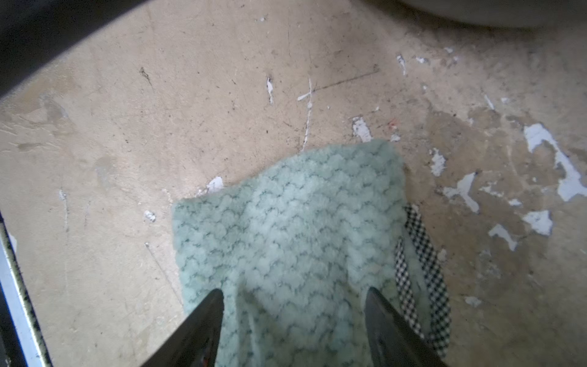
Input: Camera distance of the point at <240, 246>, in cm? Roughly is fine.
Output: ~11 cm
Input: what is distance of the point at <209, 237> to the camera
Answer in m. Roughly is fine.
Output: ~0.11 m
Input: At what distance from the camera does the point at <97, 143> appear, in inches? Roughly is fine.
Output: ~5 in
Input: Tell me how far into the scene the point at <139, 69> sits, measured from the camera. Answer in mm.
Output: ~144 mm
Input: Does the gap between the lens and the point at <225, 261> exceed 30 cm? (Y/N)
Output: N
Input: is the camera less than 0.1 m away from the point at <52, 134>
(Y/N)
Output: N
